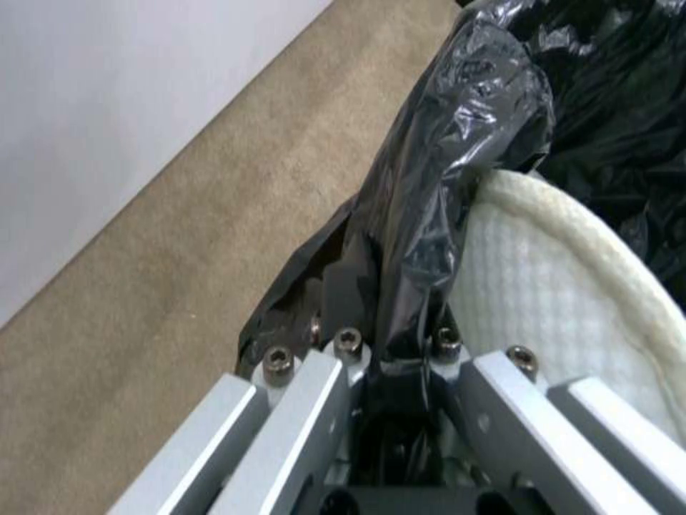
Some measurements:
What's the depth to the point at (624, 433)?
About 7 cm.
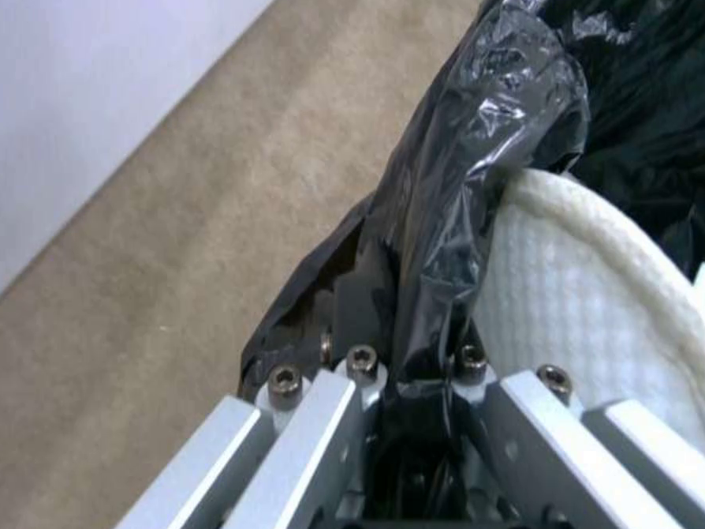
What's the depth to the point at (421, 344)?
About 9 cm.
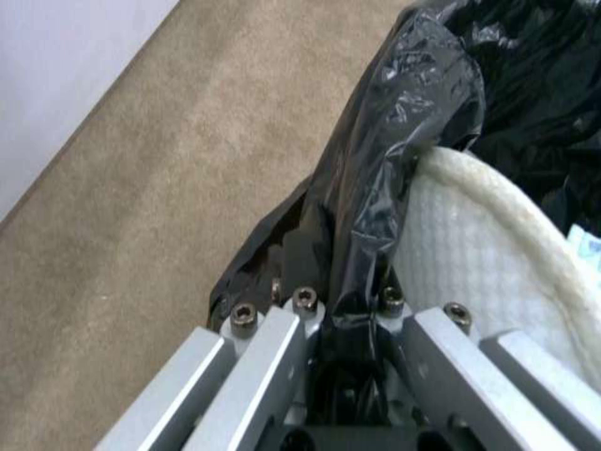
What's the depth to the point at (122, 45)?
About 54 cm.
